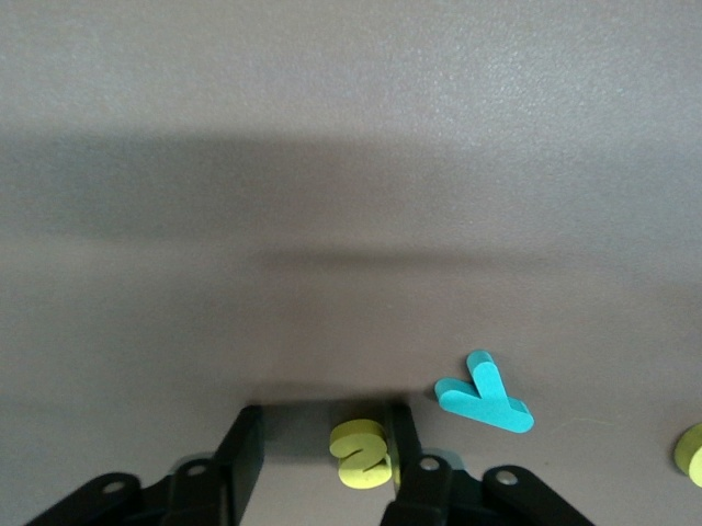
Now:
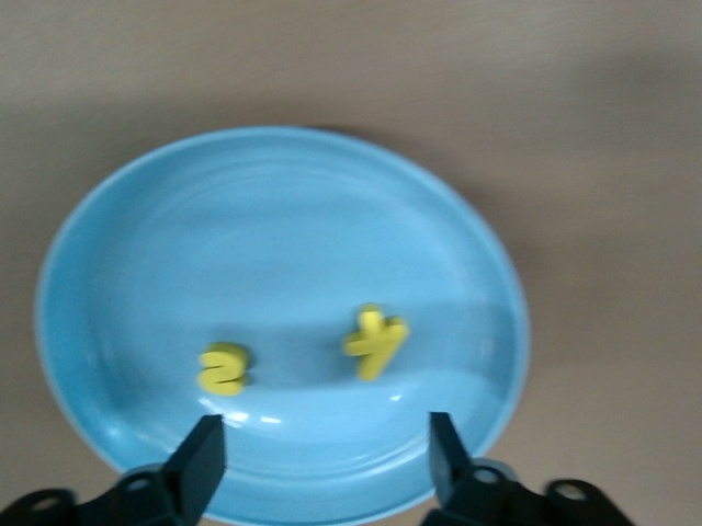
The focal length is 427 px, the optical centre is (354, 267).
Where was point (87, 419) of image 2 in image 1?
out of view
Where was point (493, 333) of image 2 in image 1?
out of view
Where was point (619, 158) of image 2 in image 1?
out of view
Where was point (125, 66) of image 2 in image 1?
out of view
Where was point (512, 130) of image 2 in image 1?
out of view
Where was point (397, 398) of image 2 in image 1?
out of view
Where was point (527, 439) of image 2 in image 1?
out of view
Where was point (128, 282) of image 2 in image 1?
out of view
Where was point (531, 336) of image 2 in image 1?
out of view
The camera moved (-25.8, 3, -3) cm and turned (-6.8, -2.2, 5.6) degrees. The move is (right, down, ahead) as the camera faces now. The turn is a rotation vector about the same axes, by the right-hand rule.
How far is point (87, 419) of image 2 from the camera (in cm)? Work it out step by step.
In image 1: out of view, so can't triangulate
Depth by eye ≈ 18.6 cm
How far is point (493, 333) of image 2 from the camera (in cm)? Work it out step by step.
In image 1: out of view, so can't triangulate
Depth by eye ≈ 18.0 cm
